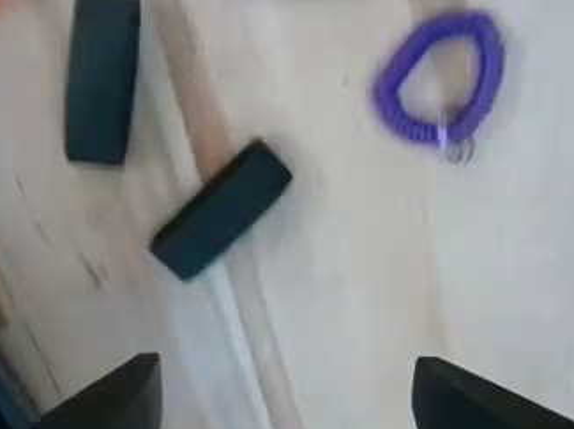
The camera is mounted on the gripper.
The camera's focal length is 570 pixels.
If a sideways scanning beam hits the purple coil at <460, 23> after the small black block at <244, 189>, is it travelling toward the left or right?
Right.
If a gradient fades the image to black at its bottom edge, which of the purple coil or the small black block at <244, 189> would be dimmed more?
The small black block.
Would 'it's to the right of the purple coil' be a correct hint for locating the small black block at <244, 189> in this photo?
No.
